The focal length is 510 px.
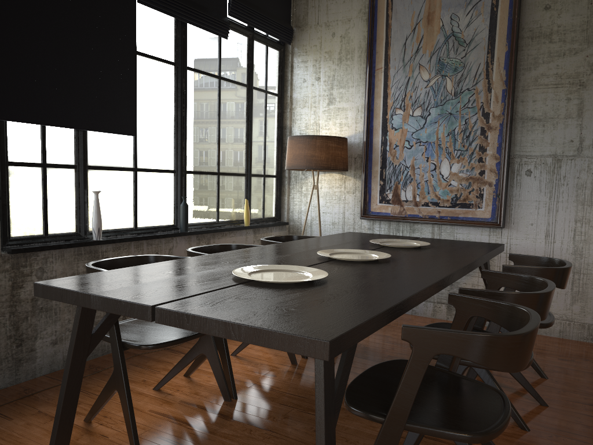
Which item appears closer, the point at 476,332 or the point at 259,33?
the point at 476,332

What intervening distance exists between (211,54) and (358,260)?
316 centimetres

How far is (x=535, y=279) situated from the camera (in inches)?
123

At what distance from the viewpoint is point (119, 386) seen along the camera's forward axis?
9.48ft

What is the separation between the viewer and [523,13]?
207 inches

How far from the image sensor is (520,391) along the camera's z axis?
388cm

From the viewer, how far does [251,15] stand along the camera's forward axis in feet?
19.0

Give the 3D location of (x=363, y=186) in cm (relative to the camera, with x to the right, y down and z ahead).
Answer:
(81, -63, 614)

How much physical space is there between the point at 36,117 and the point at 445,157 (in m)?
4.06

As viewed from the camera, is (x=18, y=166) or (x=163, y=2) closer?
(x=18, y=166)

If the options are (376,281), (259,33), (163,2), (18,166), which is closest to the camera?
(376,281)

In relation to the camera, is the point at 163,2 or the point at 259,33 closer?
the point at 163,2

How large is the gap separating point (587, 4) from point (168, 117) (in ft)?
13.8

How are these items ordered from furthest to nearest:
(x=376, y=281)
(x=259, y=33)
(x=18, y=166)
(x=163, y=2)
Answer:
(x=259, y=33), (x=163, y=2), (x=18, y=166), (x=376, y=281)

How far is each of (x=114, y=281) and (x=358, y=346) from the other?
9.32 feet

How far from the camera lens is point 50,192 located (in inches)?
156

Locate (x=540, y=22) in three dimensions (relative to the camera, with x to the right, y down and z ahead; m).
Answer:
(2.46, -2.19, 5.19)

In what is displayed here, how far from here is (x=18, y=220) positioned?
3.77 meters

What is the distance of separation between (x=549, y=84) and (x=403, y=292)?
383 cm

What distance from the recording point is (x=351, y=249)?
12.9 ft

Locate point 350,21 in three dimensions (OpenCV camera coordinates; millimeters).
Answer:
(655, -2635, 6209)

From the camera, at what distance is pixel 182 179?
5185mm

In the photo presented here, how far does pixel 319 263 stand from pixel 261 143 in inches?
132
